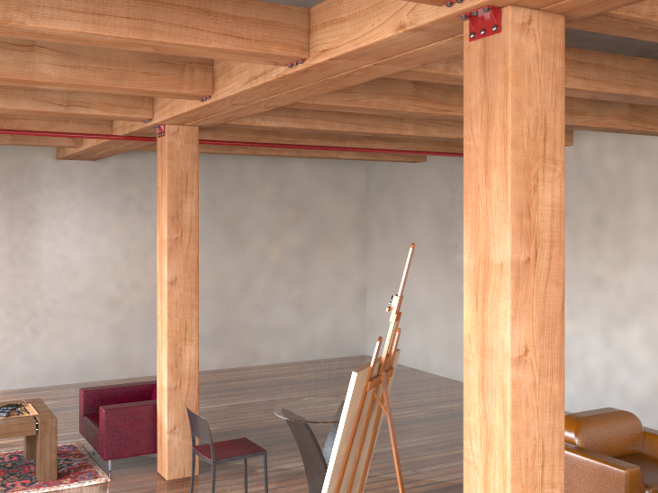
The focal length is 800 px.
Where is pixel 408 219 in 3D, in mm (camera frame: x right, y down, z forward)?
(1220, -423, 12229)

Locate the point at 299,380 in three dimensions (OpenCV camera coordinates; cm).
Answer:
(-42, 188, 1131)

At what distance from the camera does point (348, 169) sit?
43.1 feet

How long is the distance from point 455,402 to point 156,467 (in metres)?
4.02

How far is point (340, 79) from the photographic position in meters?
4.67

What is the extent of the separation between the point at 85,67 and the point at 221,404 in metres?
5.65

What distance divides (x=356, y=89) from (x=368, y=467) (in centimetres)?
297

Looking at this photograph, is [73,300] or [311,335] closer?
[73,300]

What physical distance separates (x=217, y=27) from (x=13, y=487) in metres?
4.68

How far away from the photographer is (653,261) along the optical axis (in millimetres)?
8235

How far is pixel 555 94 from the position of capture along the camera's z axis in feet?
10.3

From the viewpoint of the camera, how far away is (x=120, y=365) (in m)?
11.5

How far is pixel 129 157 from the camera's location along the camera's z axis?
37.5ft

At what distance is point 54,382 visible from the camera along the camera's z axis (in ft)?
36.2

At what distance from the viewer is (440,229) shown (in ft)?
37.7

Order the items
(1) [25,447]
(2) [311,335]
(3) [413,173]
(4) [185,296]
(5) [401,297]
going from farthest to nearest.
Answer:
(2) [311,335]
(3) [413,173]
(1) [25,447]
(4) [185,296]
(5) [401,297]

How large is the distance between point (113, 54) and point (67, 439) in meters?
4.67

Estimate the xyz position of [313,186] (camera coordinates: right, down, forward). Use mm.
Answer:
(-245, -967, 12844)

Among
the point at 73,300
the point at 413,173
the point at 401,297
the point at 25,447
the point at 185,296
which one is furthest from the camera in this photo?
the point at 413,173

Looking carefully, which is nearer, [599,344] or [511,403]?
[511,403]

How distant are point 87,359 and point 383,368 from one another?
8191 millimetres

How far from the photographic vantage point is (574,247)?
363 inches

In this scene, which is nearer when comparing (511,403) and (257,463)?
(511,403)
